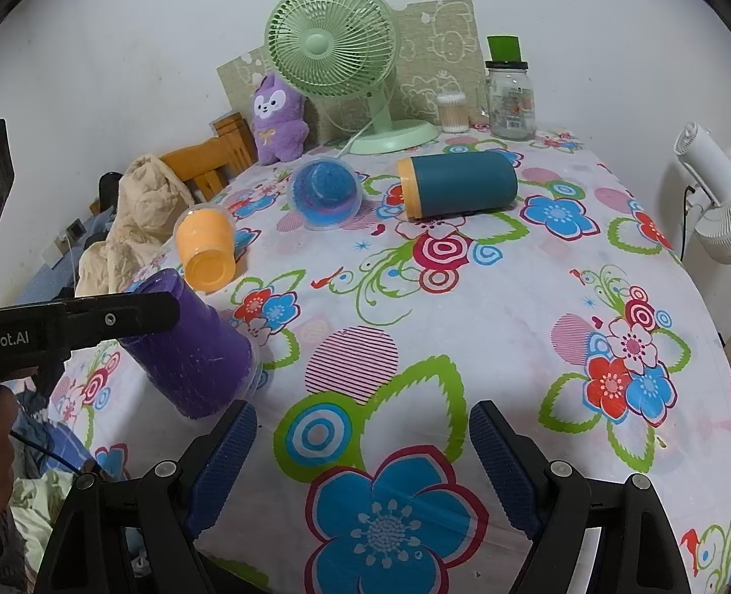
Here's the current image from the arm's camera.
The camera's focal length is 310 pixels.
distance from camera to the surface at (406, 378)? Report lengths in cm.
17
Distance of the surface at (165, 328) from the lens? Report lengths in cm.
12
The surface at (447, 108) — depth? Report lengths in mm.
486
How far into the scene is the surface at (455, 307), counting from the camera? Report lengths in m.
0.20
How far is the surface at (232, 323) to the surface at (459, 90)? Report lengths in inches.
24
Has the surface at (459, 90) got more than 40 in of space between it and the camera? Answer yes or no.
no
